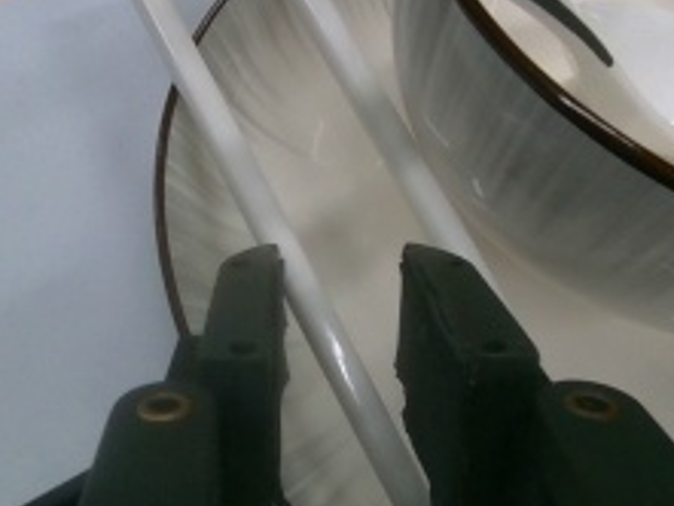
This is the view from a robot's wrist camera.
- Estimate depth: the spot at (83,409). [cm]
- The spot at (83,409) appears at a camera distance of 12.6 cm.
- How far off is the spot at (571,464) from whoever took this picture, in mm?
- The distance between the lens and the spot at (571,464) is 63 mm.
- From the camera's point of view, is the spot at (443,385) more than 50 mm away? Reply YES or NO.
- YES.
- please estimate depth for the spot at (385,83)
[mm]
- The distance between the lens and the spot at (385,83) is 164 mm.
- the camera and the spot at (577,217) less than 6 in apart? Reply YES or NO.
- YES.
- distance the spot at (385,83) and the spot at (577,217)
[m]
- Between the spot at (385,83) and the spot at (577,217), the distance is 0.083 m.
